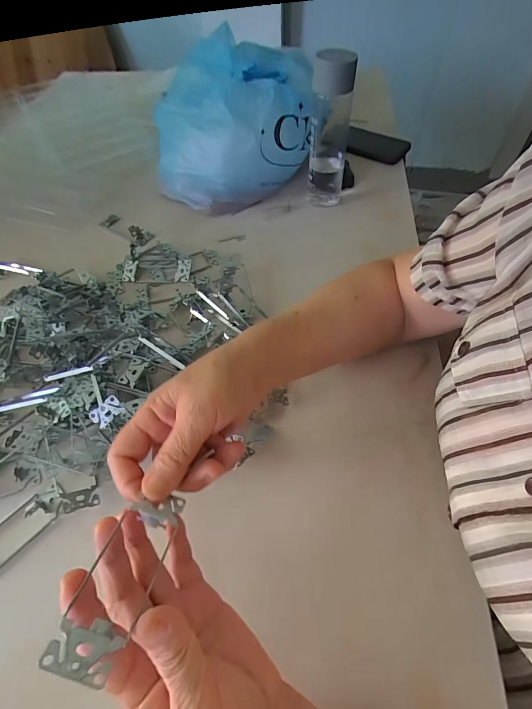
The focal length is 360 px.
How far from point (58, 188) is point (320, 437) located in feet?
1.98

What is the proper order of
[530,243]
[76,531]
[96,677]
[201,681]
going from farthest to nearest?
[76,531]
[530,243]
[201,681]
[96,677]

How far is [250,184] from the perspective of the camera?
0.60 metres

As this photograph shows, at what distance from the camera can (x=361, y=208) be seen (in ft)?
2.00

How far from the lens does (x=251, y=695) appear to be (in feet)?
0.70

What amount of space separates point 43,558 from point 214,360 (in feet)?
0.81

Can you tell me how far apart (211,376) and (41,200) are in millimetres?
567

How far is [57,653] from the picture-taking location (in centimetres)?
17.2

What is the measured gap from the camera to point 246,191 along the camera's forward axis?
61.0cm

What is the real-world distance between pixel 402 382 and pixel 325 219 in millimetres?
317

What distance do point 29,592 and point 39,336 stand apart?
0.27m

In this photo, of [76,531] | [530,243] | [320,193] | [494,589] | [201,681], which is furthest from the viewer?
[320,193]

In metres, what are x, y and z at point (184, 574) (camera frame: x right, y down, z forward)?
(-0.062, 0.169, 0.275)

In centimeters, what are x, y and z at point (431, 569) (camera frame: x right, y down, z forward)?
(14.8, 19.3, 32.0)

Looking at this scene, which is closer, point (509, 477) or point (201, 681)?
point (201, 681)

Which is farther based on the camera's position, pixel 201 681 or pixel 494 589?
pixel 494 589

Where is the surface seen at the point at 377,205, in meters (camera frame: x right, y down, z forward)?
(0.191, -0.254, 0.611)

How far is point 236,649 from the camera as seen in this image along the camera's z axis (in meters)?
0.24

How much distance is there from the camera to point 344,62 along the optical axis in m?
0.48

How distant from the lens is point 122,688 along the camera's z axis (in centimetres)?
20.6

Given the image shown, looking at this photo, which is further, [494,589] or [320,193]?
[320,193]

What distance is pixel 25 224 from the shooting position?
596mm

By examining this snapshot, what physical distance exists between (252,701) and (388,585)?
0.16m
